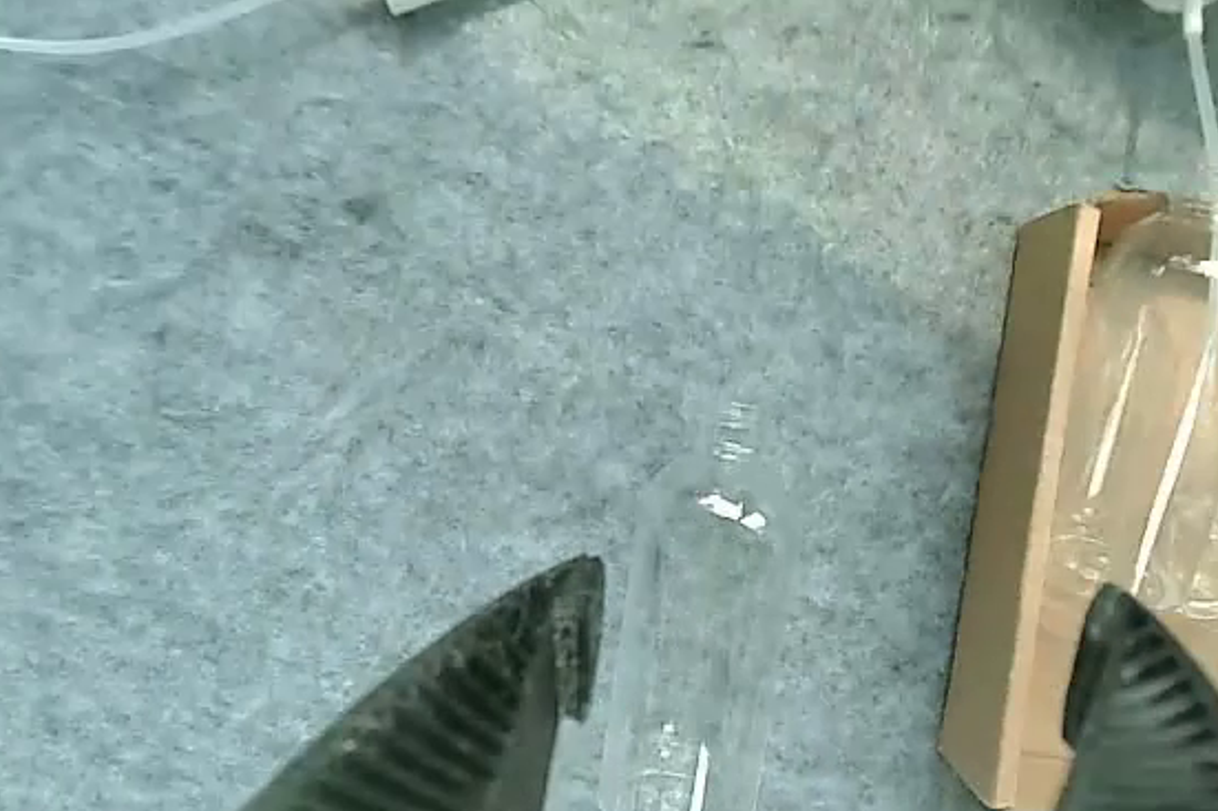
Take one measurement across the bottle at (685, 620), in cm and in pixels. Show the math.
Real size ≈ 4.5 cm
Opposite edges: (625, 612), (780, 635)
Size in pixels = √((780 - 625)² + (635 - 612)²) = 157 px
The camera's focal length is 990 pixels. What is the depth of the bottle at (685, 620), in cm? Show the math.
Depth = focal length × real size / size in pixels = 990 × 4.5 / 157 = 28.4 cm
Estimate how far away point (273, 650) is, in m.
0.273
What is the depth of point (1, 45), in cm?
25.7
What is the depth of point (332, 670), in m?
0.275
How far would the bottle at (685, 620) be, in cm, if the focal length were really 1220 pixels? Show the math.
Depth = focal length × real size / size in pixels = 1220 × 4.5 / 157 = 35.0 cm
